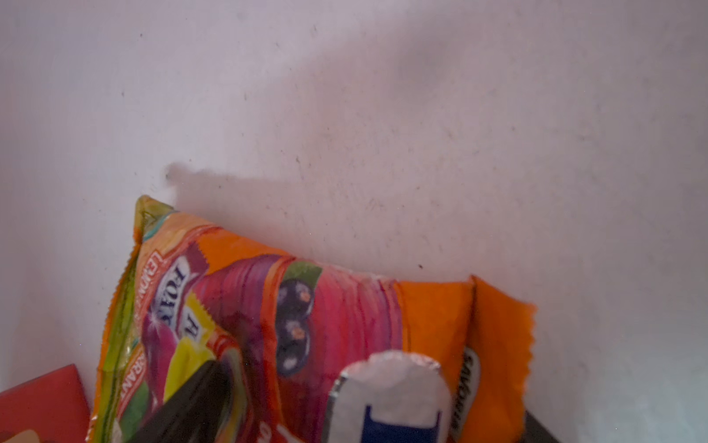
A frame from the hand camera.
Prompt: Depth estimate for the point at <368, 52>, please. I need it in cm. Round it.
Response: 10

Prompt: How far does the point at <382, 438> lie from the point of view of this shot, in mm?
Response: 68

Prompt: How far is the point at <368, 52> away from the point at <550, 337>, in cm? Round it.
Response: 10

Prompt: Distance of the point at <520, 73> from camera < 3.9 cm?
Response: no

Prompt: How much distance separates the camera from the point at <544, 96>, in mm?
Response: 87

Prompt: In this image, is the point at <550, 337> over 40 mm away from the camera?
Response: yes

